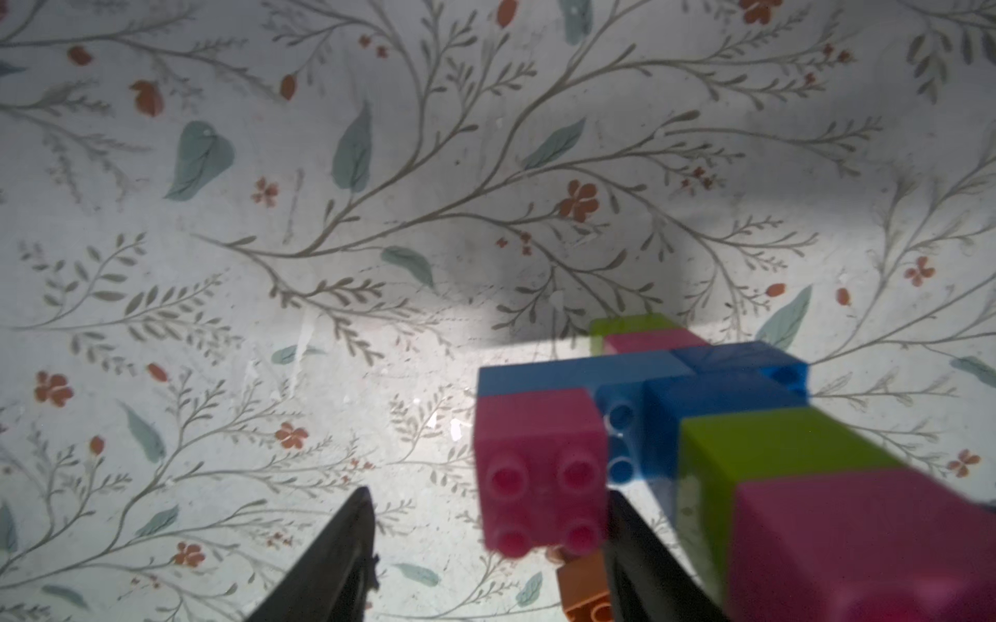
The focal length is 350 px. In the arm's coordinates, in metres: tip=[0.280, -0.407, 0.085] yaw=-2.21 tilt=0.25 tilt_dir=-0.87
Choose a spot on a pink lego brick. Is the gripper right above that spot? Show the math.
Pink lego brick: at (541, 441)
Where the gripper would land: (498, 509)
Error right in the picture ≈ 0.010 m
Error up in the picture ≈ 0.026 m
Picture right, in the arm's axes = (cos(yaw), sin(yaw)) = (cos(-2.21), sin(-2.21)) = (-0.597, -0.803)
Picture up, in the arm's axes = (-sin(yaw), cos(yaw)) = (0.803, -0.597)
Move = error right × picture right + error up × picture up = 0.010 × (-0.597, -0.803) + 0.026 × (0.803, -0.597) = (0.015, -0.024) m
Goal = tip + move = (0.280, -0.407) + (0.015, -0.024) = (0.295, -0.431) m
Length of the move = √(0.015² + (-0.024)²) = 0.028 m
Lined up (within 0.02 m)? 0.028 ≥ 0.02, so no
